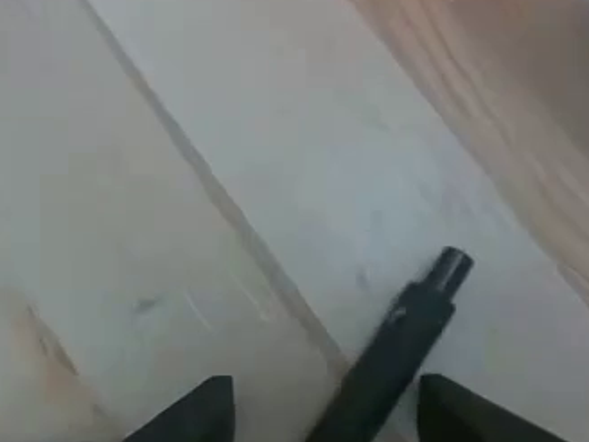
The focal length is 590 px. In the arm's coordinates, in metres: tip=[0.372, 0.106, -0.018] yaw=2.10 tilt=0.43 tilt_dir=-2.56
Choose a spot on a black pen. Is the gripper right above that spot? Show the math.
Black pen: at (363, 401)
Going straight down, the gripper lands at: (328, 400)
Error right in the picture ≈ 0.006 m
Error up in the picture ≈ 0.001 m
Picture right, in the arm's axes = (cos(yaw), sin(yaw)) = (cos(2.10), sin(2.10)) = (-0.505, 0.863)
Picture up, in the arm's axes = (-sin(yaw), cos(yaw)) = (-0.863, -0.505)
Move = error right × picture right + error up × picture up = 0.006 × (-0.505, 0.863) + 0.001 × (-0.863, -0.505) = (-0.004, 0.005) m
Target = tip + move = (0.372, 0.106) + (-0.004, 0.005) = (0.368, 0.111) m
Length of the move = √((-0.004)² + 0.005²) = 0.006 m
Lined up (within 0.02 m)? 0.006 < 0.02, so yes
